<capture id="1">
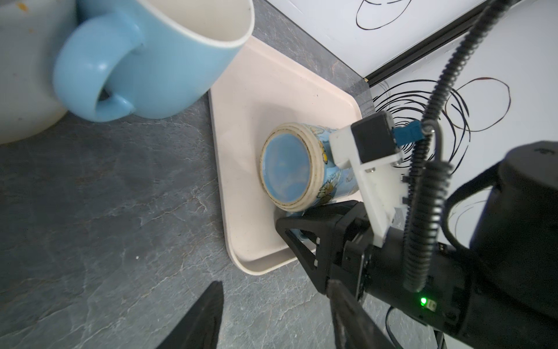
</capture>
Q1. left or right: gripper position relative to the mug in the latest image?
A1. right

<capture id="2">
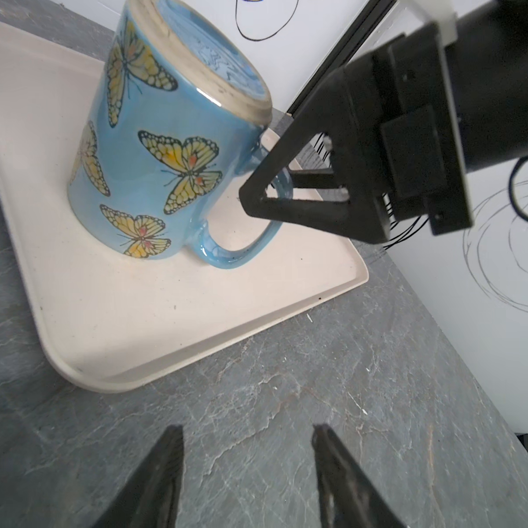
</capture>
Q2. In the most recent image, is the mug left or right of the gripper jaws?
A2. left

